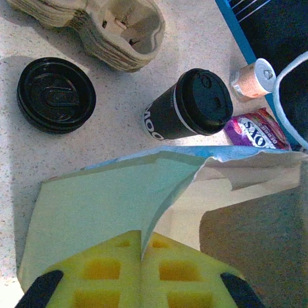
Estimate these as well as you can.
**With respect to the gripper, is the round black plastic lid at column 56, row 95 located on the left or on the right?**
The side of the gripper that the round black plastic lid at column 56, row 95 is on is the left.

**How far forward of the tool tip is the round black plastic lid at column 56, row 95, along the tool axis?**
To be level with the round black plastic lid at column 56, row 95, the gripper must still advance 23.6 centimetres.

